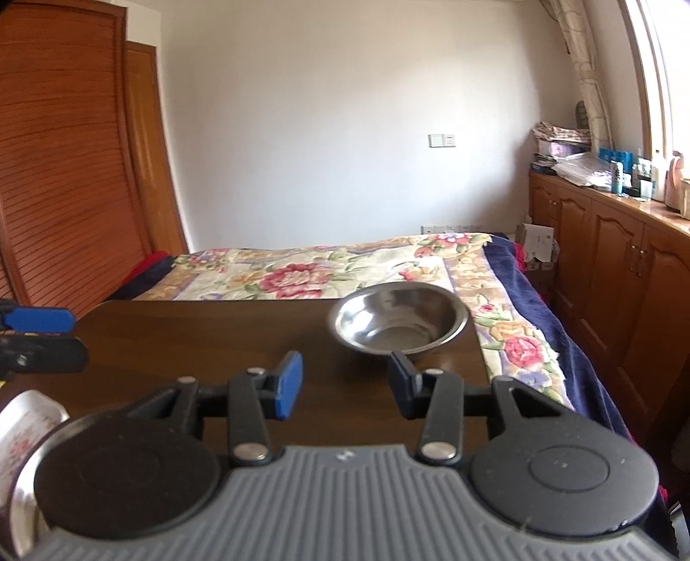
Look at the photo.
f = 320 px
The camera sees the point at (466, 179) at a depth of 1.80 metres.
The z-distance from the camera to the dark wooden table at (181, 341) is 0.34 metres.
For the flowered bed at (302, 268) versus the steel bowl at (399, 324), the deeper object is the flowered bed.
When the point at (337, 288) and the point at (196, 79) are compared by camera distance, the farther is the point at (196, 79).
